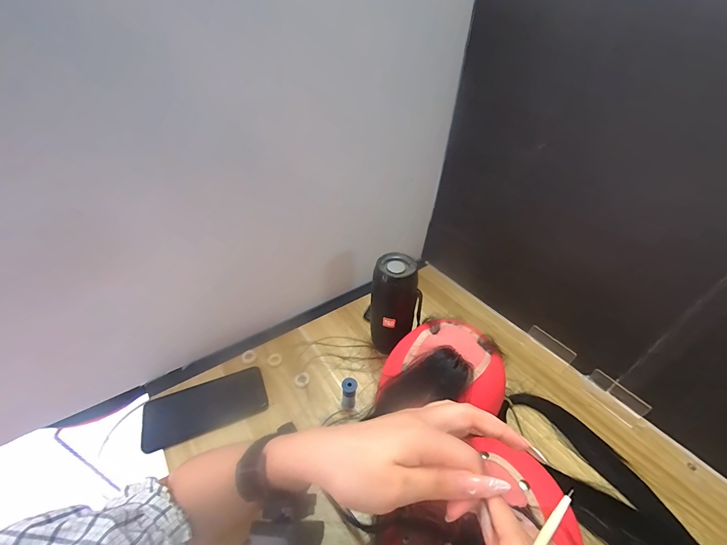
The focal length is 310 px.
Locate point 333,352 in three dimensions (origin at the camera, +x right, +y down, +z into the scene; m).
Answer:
(-0.053, 0.140, 0.547)

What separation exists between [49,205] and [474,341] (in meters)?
0.439

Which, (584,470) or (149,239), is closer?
(149,239)

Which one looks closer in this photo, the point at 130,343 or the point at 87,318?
the point at 87,318

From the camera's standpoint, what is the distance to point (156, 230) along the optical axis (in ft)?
0.931

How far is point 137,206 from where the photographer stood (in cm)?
23.4

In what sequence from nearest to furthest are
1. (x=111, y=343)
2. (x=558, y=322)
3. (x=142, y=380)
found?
(x=111, y=343), (x=142, y=380), (x=558, y=322)

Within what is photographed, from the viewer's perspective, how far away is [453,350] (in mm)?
402

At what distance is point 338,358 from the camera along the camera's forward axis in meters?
0.539

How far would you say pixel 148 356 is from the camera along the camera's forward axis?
0.457 m

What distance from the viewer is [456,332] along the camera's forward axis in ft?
1.441

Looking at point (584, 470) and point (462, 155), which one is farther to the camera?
point (462, 155)

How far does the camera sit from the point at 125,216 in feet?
0.777

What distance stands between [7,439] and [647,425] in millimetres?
897

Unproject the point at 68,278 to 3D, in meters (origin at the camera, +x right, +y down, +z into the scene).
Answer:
(-0.271, 0.005, 0.287)

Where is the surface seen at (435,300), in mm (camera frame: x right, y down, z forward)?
(154, 60, 665)

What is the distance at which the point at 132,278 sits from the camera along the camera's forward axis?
0.334 meters

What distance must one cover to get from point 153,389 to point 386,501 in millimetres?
469

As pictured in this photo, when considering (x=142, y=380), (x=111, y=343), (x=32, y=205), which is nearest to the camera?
(x=32, y=205)

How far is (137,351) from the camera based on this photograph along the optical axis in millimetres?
438

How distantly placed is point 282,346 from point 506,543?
1.412 ft

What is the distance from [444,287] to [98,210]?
0.598 metres

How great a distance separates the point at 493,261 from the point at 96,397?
704 mm
